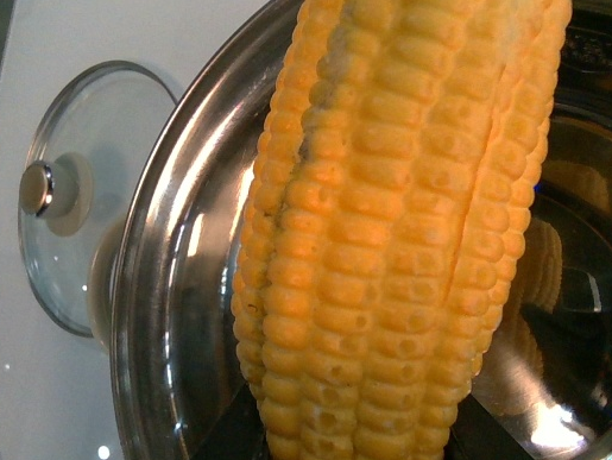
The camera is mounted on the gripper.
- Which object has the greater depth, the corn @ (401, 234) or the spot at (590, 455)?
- The spot at (590, 455), I'd say.
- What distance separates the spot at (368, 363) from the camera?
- It's 66 millimeters away.
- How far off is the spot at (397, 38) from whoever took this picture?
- Close to 64 millimeters.
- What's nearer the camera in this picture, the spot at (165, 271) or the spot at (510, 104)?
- Looks like the spot at (510, 104).
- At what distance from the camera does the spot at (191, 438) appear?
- 185 millimeters or so.
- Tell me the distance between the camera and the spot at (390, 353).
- The depth is 65 millimeters.
